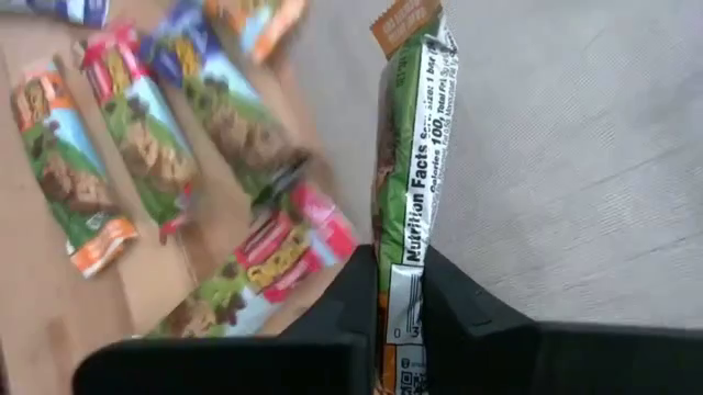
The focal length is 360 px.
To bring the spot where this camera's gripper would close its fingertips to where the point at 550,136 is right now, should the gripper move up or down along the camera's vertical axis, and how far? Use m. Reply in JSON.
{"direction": "up", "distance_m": 0.044}

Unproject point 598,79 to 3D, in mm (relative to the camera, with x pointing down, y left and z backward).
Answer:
(-47, -94, -139)

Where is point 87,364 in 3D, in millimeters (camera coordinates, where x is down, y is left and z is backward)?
(17, 28, -37)

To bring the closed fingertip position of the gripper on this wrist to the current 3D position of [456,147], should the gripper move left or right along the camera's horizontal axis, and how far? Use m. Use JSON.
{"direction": "right", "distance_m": 0.031}

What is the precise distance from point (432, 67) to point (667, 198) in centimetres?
11.0

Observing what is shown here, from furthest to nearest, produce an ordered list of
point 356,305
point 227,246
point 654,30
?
point 227,246, point 654,30, point 356,305

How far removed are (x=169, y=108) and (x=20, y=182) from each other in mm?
121

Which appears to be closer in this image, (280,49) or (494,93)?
(494,93)

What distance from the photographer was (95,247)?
19.0cm

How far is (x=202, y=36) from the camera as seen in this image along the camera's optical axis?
0.189 m

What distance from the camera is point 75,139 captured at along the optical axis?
199 mm

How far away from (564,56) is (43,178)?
267 mm

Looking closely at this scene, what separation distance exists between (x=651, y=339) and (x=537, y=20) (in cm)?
15.2

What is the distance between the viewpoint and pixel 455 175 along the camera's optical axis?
150 mm

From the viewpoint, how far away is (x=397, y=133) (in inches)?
3.27

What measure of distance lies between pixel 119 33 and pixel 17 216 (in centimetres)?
13.1

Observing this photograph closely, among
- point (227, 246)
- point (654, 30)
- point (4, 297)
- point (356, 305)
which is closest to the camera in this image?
point (356, 305)

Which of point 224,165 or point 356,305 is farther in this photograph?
point 224,165

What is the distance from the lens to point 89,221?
190 mm

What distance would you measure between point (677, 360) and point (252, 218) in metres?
0.160

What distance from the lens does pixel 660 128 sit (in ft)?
0.431

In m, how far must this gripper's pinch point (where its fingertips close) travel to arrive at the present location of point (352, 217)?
0.055

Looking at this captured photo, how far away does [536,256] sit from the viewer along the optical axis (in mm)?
138

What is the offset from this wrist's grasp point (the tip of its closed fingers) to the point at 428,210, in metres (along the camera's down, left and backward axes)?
(-0.016, -0.006, 0.027)

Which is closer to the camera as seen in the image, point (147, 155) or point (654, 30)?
point (654, 30)

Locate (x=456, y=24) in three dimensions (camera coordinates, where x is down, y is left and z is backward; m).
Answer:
(-0.078, -0.044, -0.159)

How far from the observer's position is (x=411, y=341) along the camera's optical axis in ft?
0.263
